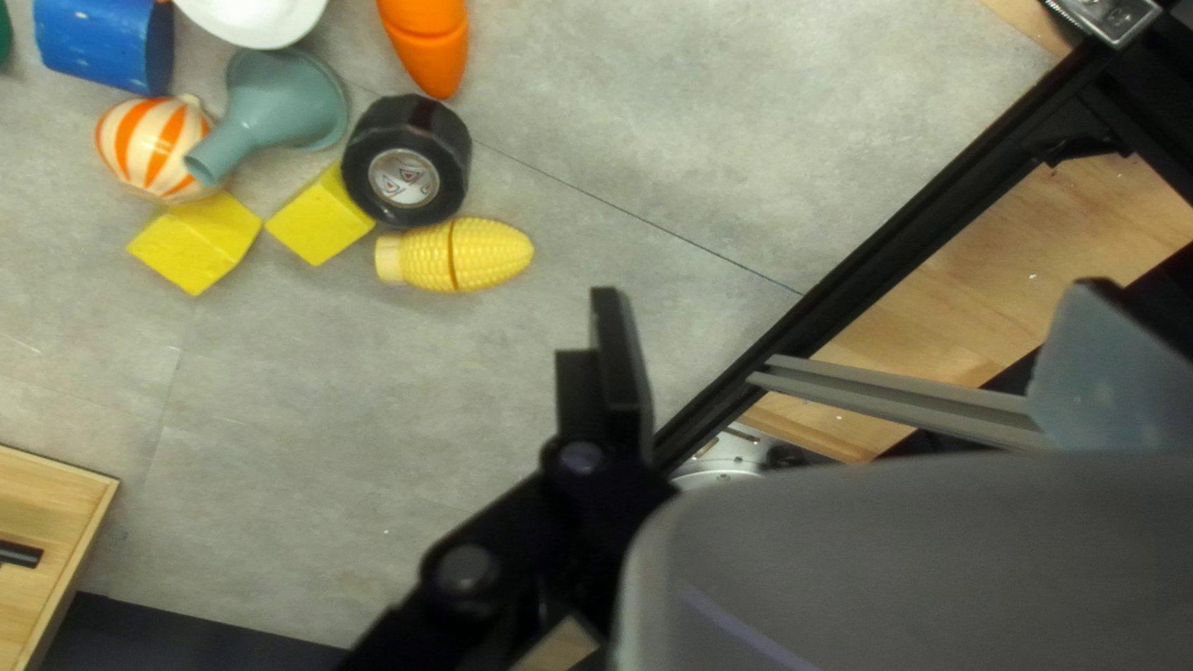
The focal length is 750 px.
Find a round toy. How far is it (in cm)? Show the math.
Pixel: (147, 141)
Edge pixels: (150, 98), (157, 198)
Size in pixels = √((157 - 150)² + (198 - 98)²) = 100 px
True size ≈ 4.1 cm
Depth = focal length × true size / size in pixels = 750 × 4.1 / 100 = 30.7 cm
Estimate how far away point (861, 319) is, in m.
0.421
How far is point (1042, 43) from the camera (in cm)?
31.5
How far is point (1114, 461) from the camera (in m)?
0.082
